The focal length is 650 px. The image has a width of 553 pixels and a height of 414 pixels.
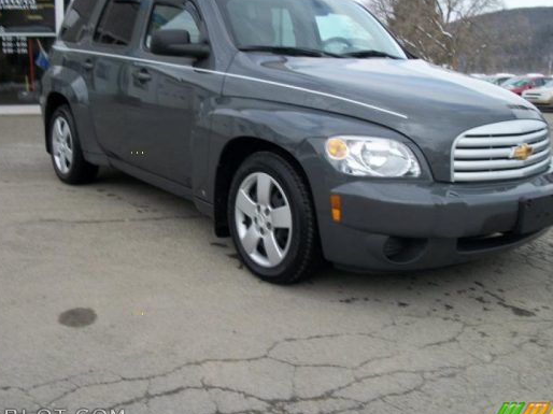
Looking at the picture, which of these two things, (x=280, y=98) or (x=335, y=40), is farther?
(x=335, y=40)

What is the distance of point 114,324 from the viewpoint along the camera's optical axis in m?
3.30

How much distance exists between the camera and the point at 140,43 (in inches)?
194

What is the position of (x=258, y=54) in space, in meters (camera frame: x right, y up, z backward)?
(-0.11, 0.97, -4.12)

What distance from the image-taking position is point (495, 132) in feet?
11.4

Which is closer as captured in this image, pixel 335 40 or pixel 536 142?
pixel 536 142

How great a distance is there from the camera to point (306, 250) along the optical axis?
357cm

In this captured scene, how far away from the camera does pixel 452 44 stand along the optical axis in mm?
69482

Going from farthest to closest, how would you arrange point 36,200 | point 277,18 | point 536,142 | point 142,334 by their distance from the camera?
point 36,200
point 277,18
point 536,142
point 142,334

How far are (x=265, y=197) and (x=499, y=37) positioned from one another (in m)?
77.5

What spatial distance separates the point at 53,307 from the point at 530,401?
2.37 metres

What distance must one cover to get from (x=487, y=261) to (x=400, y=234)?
134cm

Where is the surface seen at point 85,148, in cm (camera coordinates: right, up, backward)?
(-168, 51, -572)

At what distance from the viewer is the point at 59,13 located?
11.9m

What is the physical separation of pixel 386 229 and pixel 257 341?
2.77 feet

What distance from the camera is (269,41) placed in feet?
14.2

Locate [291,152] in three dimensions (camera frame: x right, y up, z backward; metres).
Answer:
(0.08, 0.30, -3.55)

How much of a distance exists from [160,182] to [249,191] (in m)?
1.12

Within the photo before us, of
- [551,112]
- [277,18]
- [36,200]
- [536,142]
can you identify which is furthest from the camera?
[551,112]

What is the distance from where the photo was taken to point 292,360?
3.00 meters

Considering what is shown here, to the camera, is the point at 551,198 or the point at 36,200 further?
the point at 36,200

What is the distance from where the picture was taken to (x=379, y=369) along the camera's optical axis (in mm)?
2954

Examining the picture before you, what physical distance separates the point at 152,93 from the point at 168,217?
3.50ft
